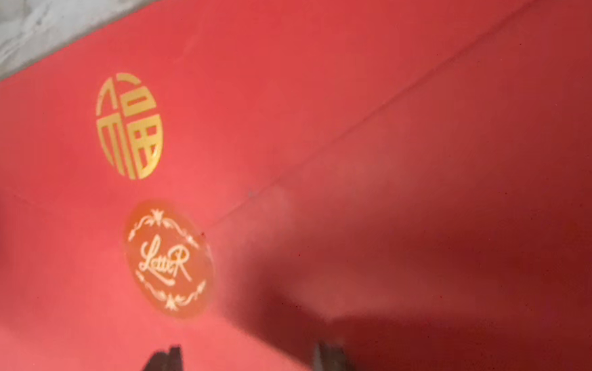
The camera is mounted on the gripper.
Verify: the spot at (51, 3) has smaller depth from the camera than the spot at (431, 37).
Nope
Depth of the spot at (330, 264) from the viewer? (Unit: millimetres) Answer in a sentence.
It's roughly 94 mm from the lens.
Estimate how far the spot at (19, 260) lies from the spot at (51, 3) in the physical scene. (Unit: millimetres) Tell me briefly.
Roughly 83 mm.
